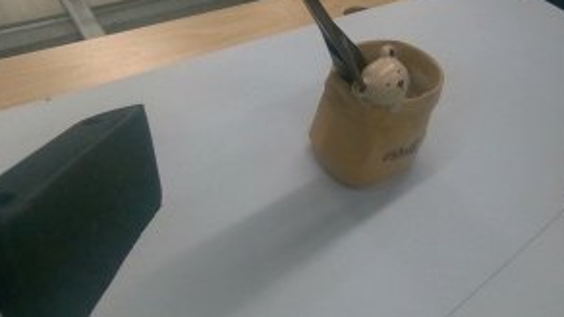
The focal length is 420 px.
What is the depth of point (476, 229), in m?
0.296
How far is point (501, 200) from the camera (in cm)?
31.8
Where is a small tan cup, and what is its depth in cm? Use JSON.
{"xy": [373, 124], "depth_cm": 25.9}
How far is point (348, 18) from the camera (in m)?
0.470
